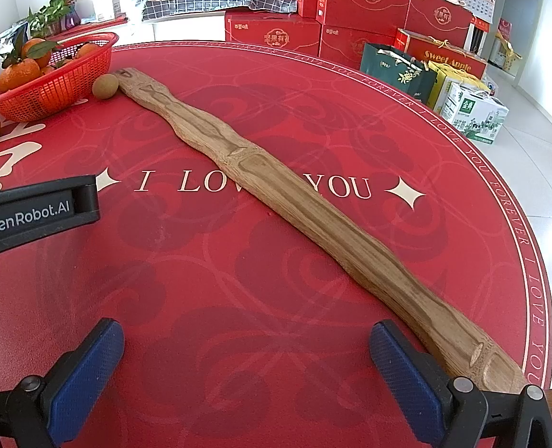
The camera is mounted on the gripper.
**Question:** So how far away from us is pixel (14,246) in this picture? (Unit: millimeters)
**Answer:** Pixel (14,246) sits about 67 mm away.

**Question:** Is pixel (79,129) nearer to the camera than pixel (180,13), or the other way round?
**Answer:** Pixel (79,129) is nearer the lens.

**Question:** Depth comparison between pixel (89,76) and pixel (168,227): which is farther?
**Answer:** Pixel (89,76), I'd say.

**Question:** Next, the distance between pixel (14,246) and pixel (403,388). (Unit: millimeters)
**Answer:** Best guess: 134 mm.

**Question:** what depth is pixel (419,368) at
(Unit: millimeters)
**Answer:** Somewhere near 74 mm.

**Question:** For this image, determine the depth of pixel (403,388). (Unit: millimeters)
**Answer:** It's about 78 mm away.

**Question:** What distance is there between pixel (180,13) and pixel (79,129)? (Unit: millimeters)
**Answer:** Best guess: 1323 mm.

